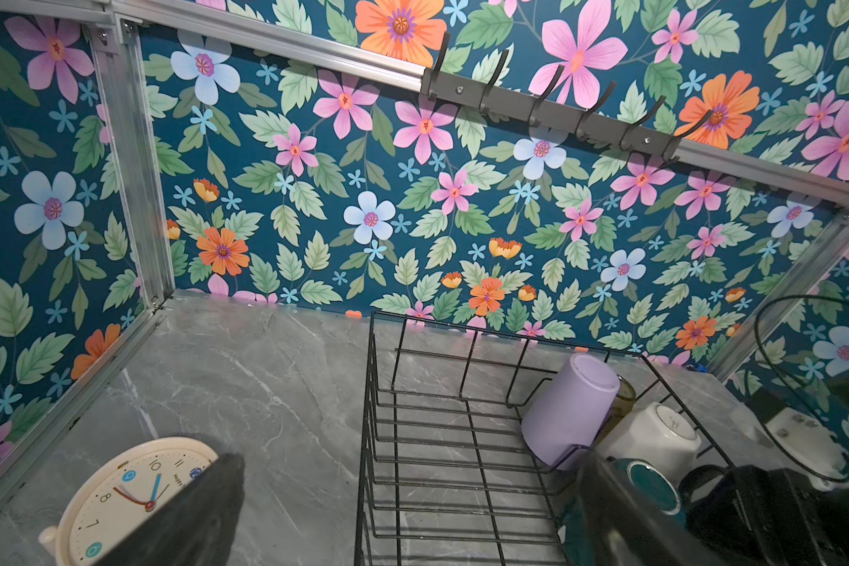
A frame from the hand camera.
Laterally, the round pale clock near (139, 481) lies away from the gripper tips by 0.263 m to the left.
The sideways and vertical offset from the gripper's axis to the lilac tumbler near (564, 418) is 0.194 m to the right and 0.245 m down.
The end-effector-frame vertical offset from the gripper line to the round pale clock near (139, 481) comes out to 0.225 m down.
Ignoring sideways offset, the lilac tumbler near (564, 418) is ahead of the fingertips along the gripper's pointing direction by 0.240 m.
